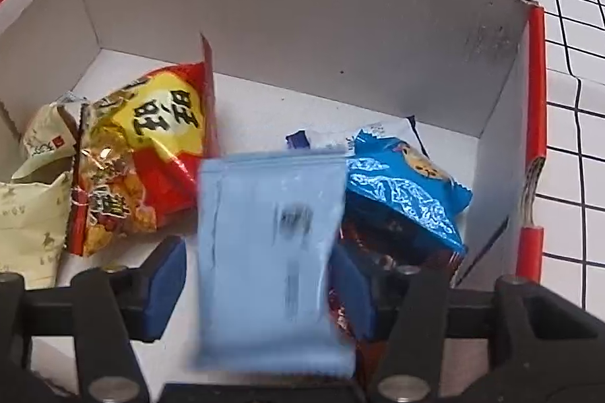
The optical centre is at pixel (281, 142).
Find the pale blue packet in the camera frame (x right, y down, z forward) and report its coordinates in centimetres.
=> [0.2, 2.4, 14.8]
